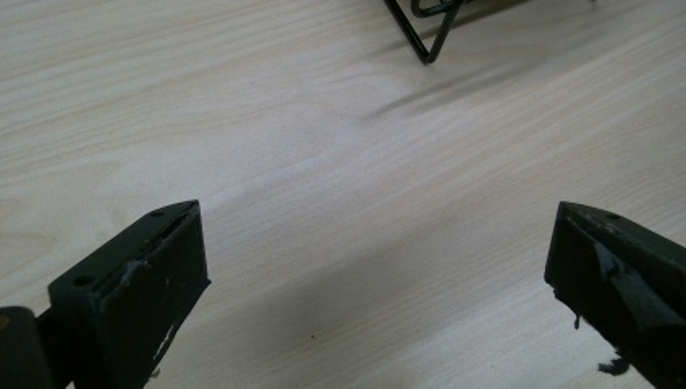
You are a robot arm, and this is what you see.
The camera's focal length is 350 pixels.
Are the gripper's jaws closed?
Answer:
No, they're apart.
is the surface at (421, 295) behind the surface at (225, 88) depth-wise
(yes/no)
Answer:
No.
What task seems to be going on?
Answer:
A gripper with open jaws seems to be moving over a wooden surface, perhaps to reach for something.
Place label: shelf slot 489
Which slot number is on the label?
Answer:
The label says slot 489.
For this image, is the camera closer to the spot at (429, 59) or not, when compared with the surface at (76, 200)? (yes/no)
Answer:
No.
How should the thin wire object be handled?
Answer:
Grip it gently by a wire so that it doesn't bend or slip.
